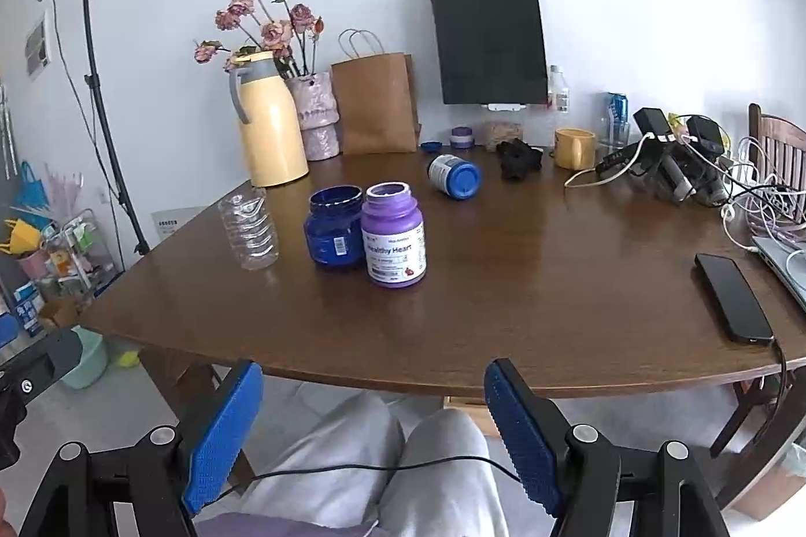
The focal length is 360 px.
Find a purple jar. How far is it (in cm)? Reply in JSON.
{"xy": [394, 223], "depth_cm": 33.7}
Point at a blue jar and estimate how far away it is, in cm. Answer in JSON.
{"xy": [332, 223], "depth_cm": 38.4}
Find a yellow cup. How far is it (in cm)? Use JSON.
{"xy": [573, 150], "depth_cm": 60.5}
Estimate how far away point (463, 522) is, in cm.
28.0
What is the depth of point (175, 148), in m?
1.125
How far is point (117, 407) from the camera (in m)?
1.127
